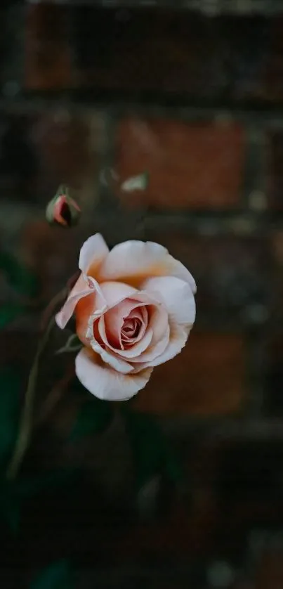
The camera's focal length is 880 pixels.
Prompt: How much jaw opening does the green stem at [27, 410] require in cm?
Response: 0.6 centimeters

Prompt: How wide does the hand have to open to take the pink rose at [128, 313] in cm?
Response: 7.3 centimeters

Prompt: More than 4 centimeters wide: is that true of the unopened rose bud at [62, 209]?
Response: no

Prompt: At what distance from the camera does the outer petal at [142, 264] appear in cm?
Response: 51.1 centimeters

